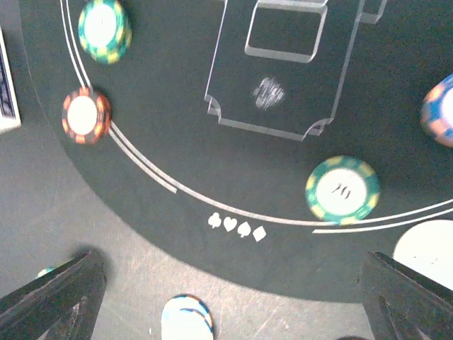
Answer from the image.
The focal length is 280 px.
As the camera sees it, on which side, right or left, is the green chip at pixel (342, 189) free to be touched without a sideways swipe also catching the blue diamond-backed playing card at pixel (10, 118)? right
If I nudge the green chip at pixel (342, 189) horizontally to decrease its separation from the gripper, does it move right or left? left
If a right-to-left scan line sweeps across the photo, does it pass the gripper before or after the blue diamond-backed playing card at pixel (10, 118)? before
